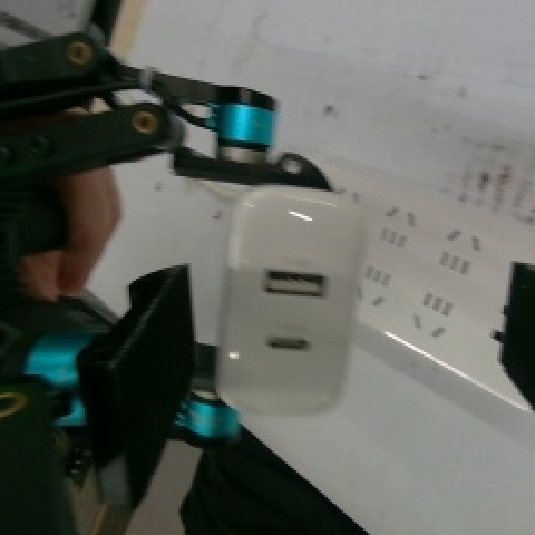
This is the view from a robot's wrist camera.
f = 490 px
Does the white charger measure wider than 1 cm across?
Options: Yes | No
Yes
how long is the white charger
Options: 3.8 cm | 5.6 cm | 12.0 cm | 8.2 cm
5.6 cm
